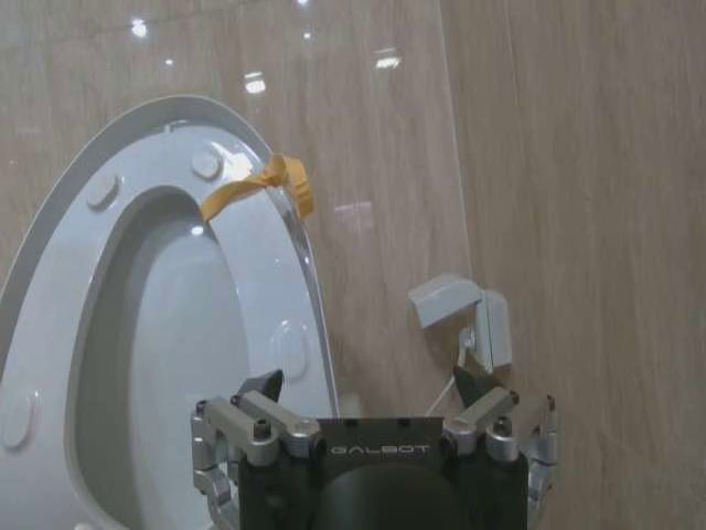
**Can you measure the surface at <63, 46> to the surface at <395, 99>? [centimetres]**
about 65.4 centimetres

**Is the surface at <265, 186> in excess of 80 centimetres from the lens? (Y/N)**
N

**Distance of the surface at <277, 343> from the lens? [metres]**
about 0.384 metres

